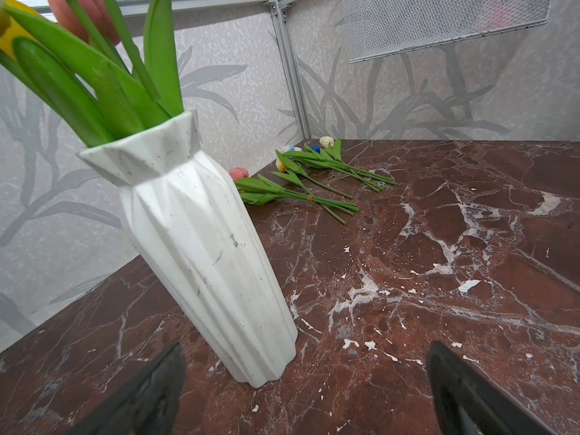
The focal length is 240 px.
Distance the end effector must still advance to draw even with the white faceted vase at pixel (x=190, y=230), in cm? Approximately 7.8 centimeters
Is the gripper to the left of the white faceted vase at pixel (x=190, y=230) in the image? No
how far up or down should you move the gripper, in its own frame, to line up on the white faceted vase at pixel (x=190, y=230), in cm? 0.9 centimeters up
